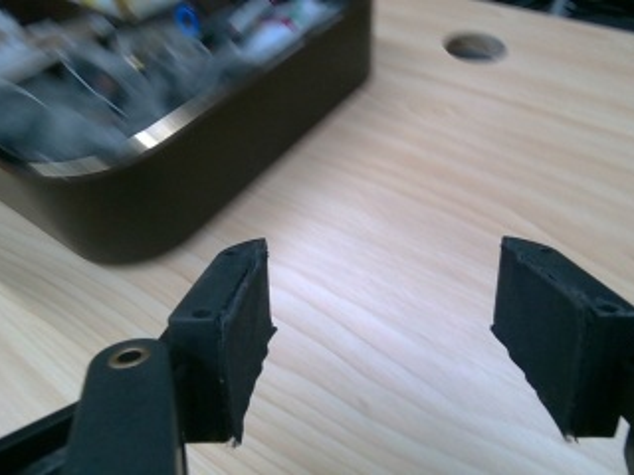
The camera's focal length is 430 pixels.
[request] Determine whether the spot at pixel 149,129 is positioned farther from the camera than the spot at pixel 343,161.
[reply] no
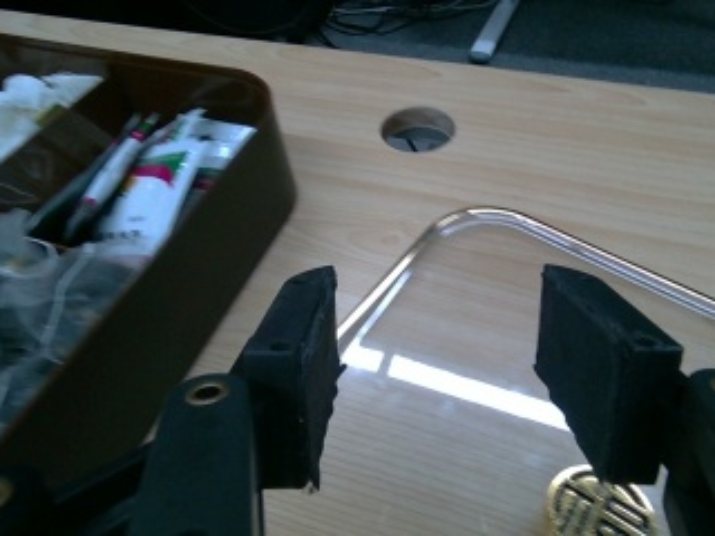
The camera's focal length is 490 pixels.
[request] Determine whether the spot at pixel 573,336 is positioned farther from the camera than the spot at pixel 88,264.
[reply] no
